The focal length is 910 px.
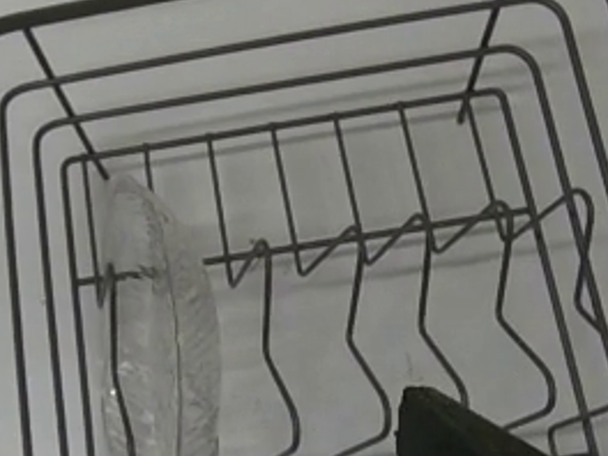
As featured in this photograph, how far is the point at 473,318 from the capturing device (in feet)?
1.379

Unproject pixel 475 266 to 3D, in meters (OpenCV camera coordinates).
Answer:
(0.077, 0.018, 0.429)

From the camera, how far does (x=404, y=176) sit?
0.445 meters

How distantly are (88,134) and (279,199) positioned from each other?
0.102m

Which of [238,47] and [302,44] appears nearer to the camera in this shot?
[238,47]

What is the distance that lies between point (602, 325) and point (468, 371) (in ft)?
0.204

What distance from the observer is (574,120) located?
45.5 centimetres

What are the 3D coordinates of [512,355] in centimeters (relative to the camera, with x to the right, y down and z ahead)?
(9.1, 5.7, 41.5)

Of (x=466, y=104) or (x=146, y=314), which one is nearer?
(x=146, y=314)

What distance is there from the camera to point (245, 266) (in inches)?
16.54

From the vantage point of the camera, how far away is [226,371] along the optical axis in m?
0.406

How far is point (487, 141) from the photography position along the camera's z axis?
45.1 cm

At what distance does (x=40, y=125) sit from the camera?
1.481ft

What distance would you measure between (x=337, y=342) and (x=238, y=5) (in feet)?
0.603

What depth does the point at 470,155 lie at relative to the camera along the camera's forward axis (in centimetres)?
44.9

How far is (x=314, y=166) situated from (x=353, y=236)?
45 millimetres
